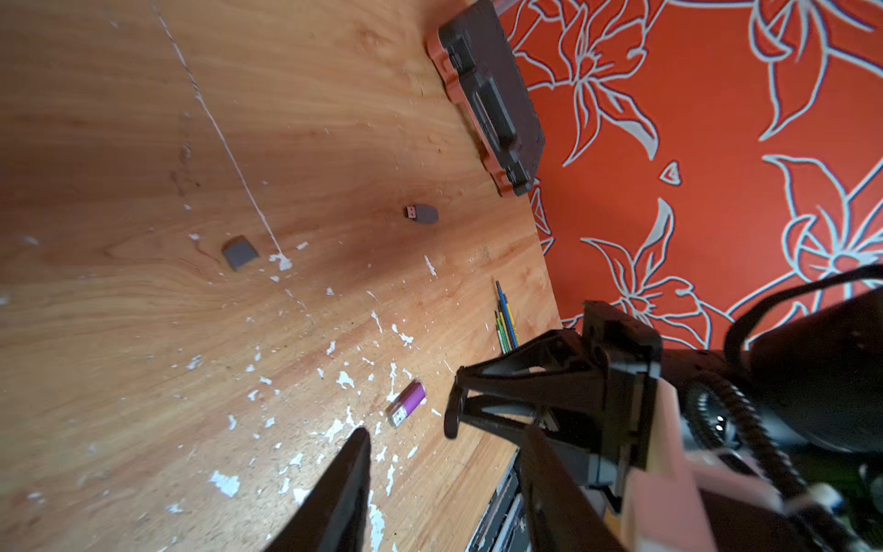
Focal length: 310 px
Query: From fingertips to the loose grey cap, what's the distance in inches? No need to be exact.
Result: 8
Query: Must the end effector translate rightward to align with the grey uncapped drive? Yes or no?
Result: No
Query: How far should the end effector advance along its axis to be level with the grey uncapped drive in inches? No need to be exact.
Result: 12
